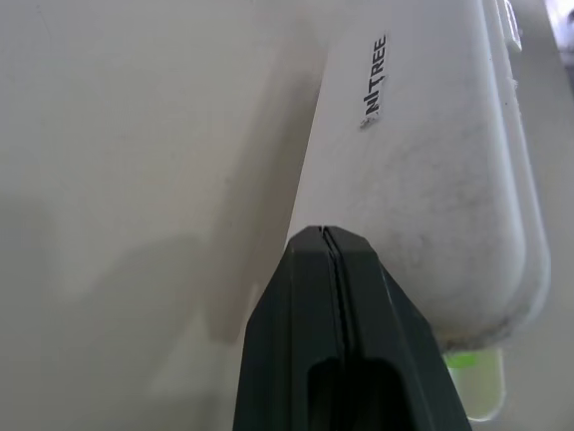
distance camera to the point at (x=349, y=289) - 67 mm
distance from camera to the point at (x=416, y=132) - 107 mm
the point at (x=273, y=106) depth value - 206 mm
